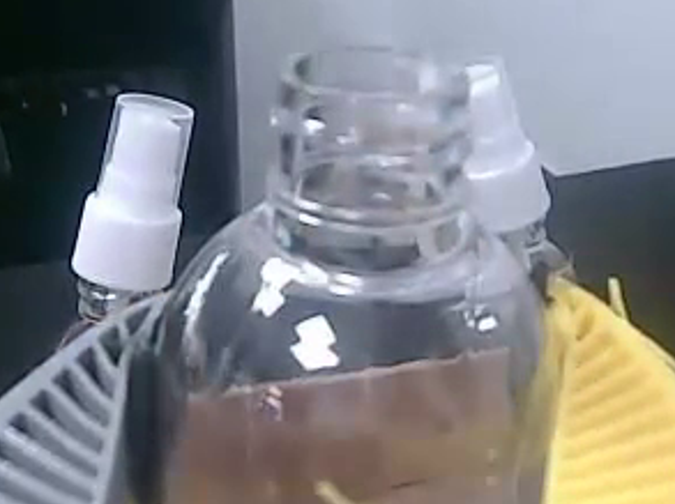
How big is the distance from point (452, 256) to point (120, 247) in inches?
5.02

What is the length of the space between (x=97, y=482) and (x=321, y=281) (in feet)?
0.095

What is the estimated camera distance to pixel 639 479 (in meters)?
0.100

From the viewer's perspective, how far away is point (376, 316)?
107 millimetres

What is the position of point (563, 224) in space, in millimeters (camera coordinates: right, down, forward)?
(108, -13, 505)

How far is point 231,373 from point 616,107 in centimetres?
109.1

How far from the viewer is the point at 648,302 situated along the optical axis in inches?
17.66

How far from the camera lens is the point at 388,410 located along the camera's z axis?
4.19 inches

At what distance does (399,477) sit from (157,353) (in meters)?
0.029

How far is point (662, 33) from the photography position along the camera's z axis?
1037mm

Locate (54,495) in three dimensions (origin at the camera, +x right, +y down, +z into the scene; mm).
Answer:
(-25, 21, 94)

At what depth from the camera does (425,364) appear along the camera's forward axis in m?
0.107

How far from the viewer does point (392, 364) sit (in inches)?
4.19

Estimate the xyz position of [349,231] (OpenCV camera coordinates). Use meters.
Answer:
(0.001, -0.002, 0.108)

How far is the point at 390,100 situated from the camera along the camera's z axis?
0.333 feet

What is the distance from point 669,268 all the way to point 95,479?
0.413m

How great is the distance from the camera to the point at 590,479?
10.2cm

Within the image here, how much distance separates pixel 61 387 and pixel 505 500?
4.7cm
